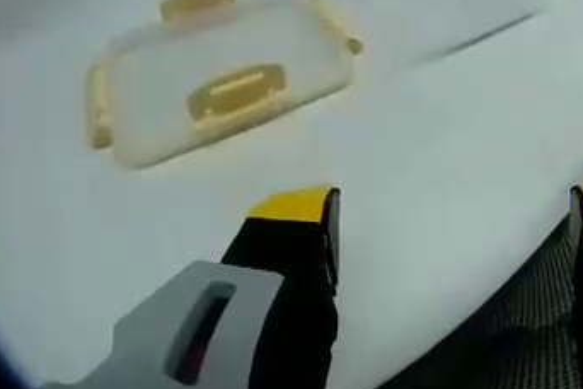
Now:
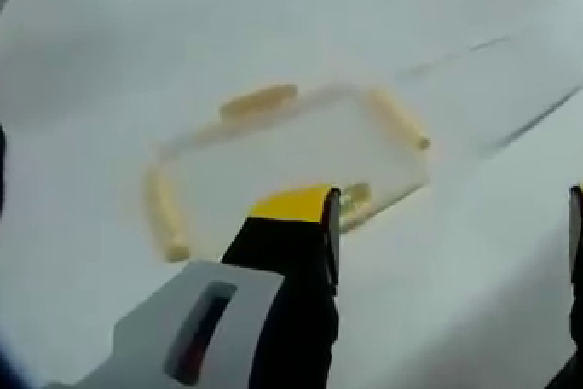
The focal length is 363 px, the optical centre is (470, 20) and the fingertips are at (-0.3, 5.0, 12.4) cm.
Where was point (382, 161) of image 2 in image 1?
[311, 60]
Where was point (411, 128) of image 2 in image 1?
[342, 31]
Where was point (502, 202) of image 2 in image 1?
[430, 108]
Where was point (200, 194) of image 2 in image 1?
[135, 86]
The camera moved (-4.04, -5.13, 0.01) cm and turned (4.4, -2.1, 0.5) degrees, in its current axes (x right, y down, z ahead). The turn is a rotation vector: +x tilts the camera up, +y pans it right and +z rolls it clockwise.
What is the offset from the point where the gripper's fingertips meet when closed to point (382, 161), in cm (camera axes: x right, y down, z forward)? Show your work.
Match in image 1: (311, 60)
Lens distortion: too large to triangulate
Estimated depth ≈ 23.6 cm
Right of the camera ≈ -6.1 cm
Down from the camera ≈ 9.9 cm
Offset = (right, down, depth) - fingertips = (-6.1, 9.9, 23.6) - (-0.3, 5.0, 12.4) = (-5.8, 4.9, 11.2) cm
Between the fingers? no
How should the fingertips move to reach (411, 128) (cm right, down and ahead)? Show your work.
Match in image 1: (342, 31)
Lens distortion: small
Without the rotation = (342, 31) rotated by (-4.4, 2.1, -0.5) degrees = (356, 60)
Shift in y = 60 - 128 = -68 px
Pixels from centre = 60 - 20 = 40 px
Depth = (focal length · move down - pixels from centre · move ahead) / shift = (363 · (-5.13) - 40 · 0.01) / (-68) = (-1862.19 - 0.4) / (-68) = -1862.59 / (-68) = 27.4 cm
Right of the camera ≈ -4.6 cm
Down from the camera ≈ 8.5 cm
Offset = (right, down, depth) - fingertips = (-4.6, 8.5, 27.4) - (-0.3, 5.0, 12.4) = (-4.3, 3.5, 15.0) cm
Between the fingers? no
